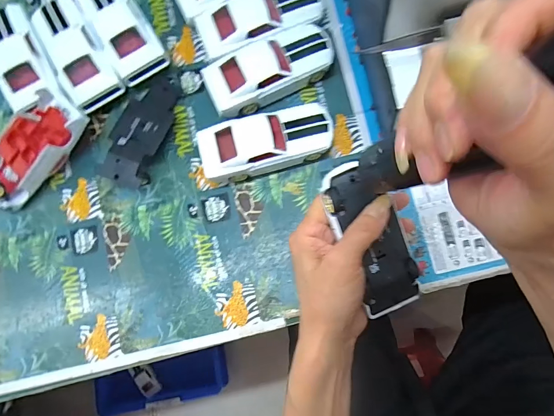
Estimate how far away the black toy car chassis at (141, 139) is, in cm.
35.1
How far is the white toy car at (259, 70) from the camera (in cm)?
34.8
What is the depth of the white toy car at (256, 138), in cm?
33.8
